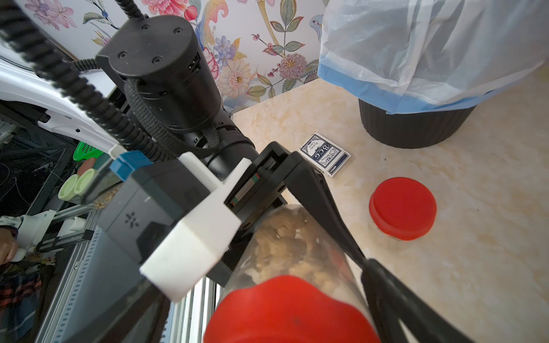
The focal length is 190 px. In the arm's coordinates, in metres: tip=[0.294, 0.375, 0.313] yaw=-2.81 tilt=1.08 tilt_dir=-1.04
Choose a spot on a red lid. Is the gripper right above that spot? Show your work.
Red lid: pixel (291, 309)
Going straight down, the gripper lands at: (269, 273)
Offset right in the picture ~ 0.018 m
Offset up in the picture ~ -0.013 m
Picture right, in the arm's axes = (cos(yaw), sin(yaw)) = (cos(-2.81), sin(-2.81)) = (-0.946, -0.326)
Picture up, in the arm's axes = (-sin(yaw), cos(yaw)) = (0.326, -0.946)
Move = offset right * picture right + offset up * picture up = 0.018 * (-0.946, -0.326) + (-0.013) * (0.326, -0.946) = (-0.021, 0.006) m
New position = tip + move = (0.294, 0.375) + (-0.021, 0.006) = (0.273, 0.381) m
Distance to move = sqrt((-0.021)**2 + 0.006**2) = 0.022 m
Lined up (within 0.02 m)? 0.022 >= 0.02, so no
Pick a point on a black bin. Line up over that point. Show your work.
Black bin: pixel (410, 128)
Going straight down, the gripper lands at: (269, 273)
Offset right in the picture ~ 0.180 m
Offset up in the picture ~ 0.225 m
Picture right, in the arm's axes = (cos(yaw), sin(yaw)) = (cos(-2.81), sin(-2.81)) = (-0.946, -0.326)
Picture up, in the arm's axes = (-sin(yaw), cos(yaw)) = (0.326, -0.946)
Move = offset right * picture right + offset up * picture up = 0.180 * (-0.946, -0.326) + 0.225 * (0.326, -0.946) = (-0.097, -0.272) m
New position = tip + move = (0.294, 0.375) + (-0.097, -0.272) = (0.197, 0.103) m
Distance to move = sqrt((-0.097)**2 + (-0.272)**2) = 0.289 m
Lined up already (within 0.02 m)? 0.289 >= 0.02, so no
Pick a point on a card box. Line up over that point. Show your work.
Card box: pixel (325, 154)
Going straight down, the gripper lands at: (269, 273)
Offset right in the picture ~ 0.032 m
Offset up in the picture ~ 0.250 m
Picture right, in the arm's axes = (cos(yaw), sin(yaw)) = (cos(-2.81), sin(-2.81)) = (-0.946, -0.326)
Picture up, in the arm's axes = (-sin(yaw), cos(yaw)) = (0.326, -0.946)
Move = offset right * picture right + offset up * picture up = 0.032 * (-0.946, -0.326) + 0.250 * (0.326, -0.946) = (0.051, -0.247) m
New position = tip + move = (0.294, 0.375) + (0.051, -0.247) = (0.345, 0.128) m
Distance to move = sqrt(0.051**2 + (-0.247)**2) = 0.252 m
Lined up already (within 0.02 m)? 0.252 >= 0.02, so no
